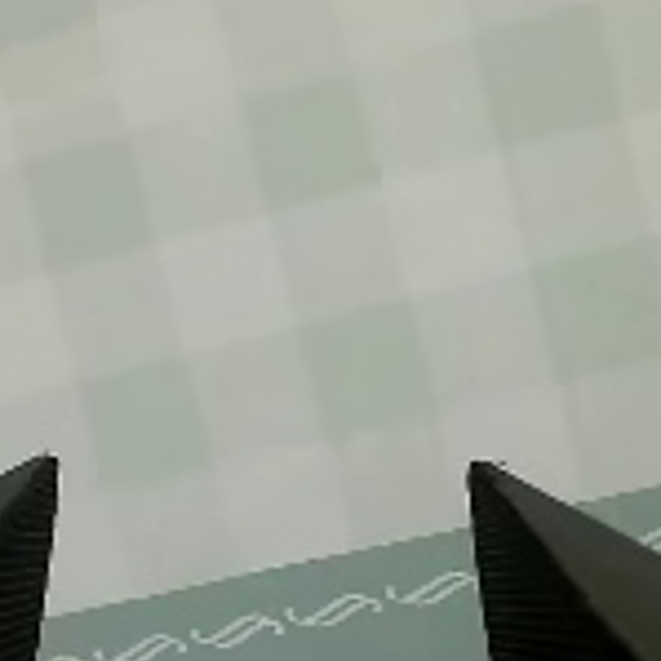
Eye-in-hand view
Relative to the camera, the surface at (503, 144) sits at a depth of 34.4 cm.
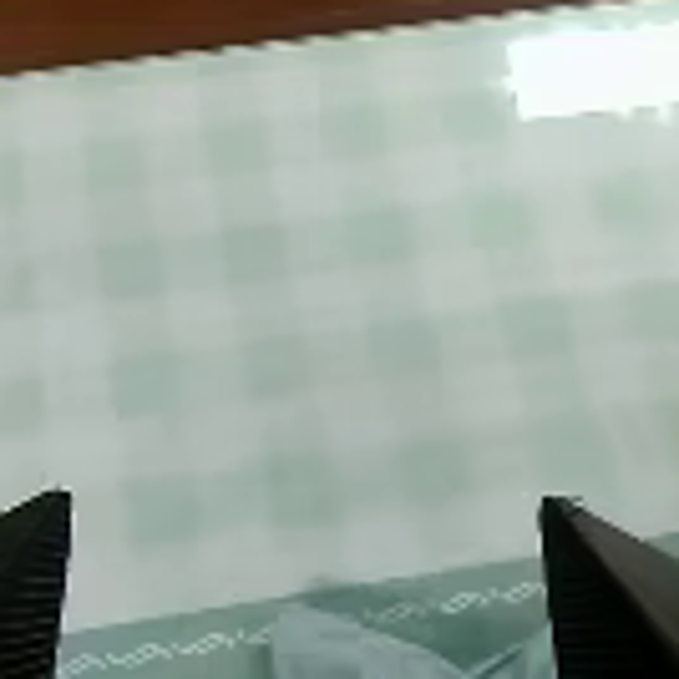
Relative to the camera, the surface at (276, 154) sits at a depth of 76.8 cm.
